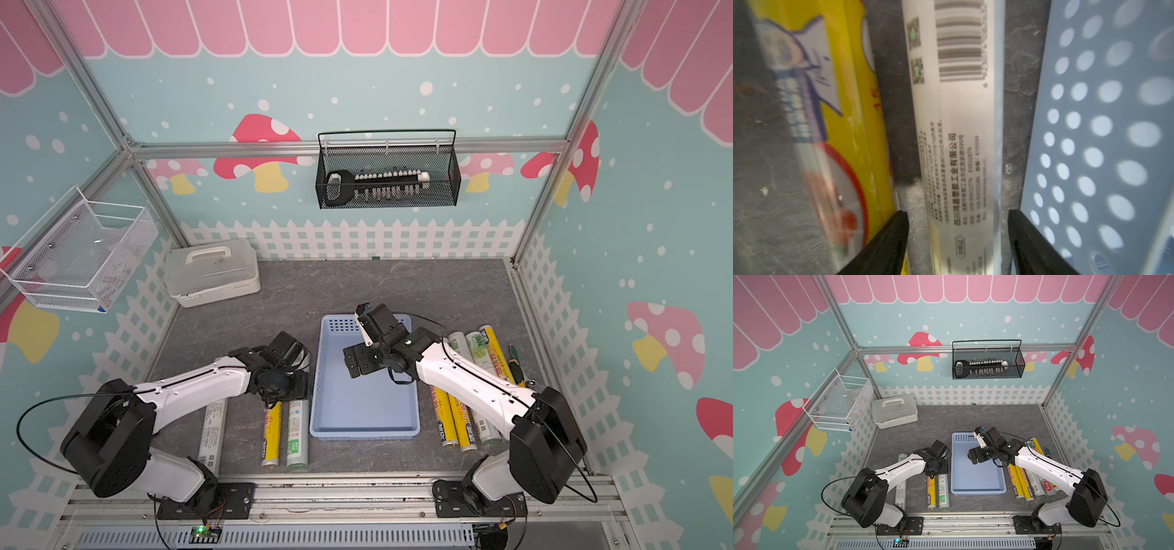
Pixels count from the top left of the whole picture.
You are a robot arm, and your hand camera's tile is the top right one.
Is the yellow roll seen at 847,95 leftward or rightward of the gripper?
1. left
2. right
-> 1
